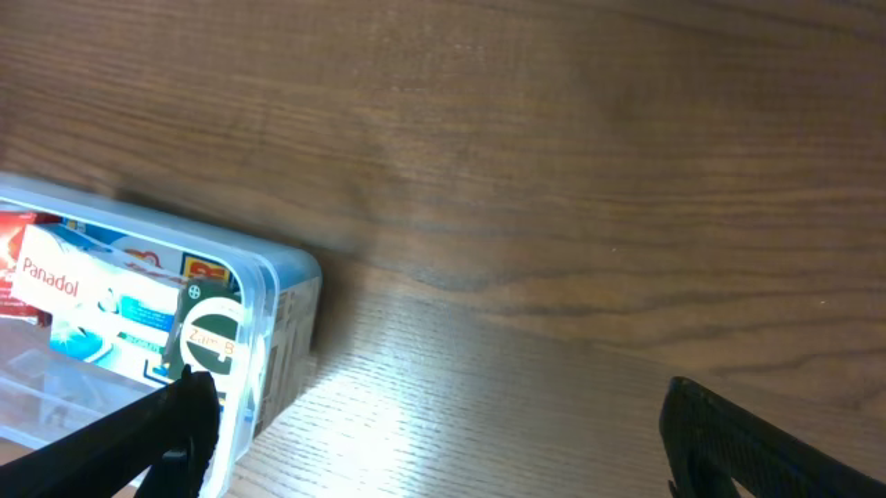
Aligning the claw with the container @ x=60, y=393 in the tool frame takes 275 mm to the left and 158 mm down.
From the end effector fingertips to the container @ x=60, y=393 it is 362 mm.
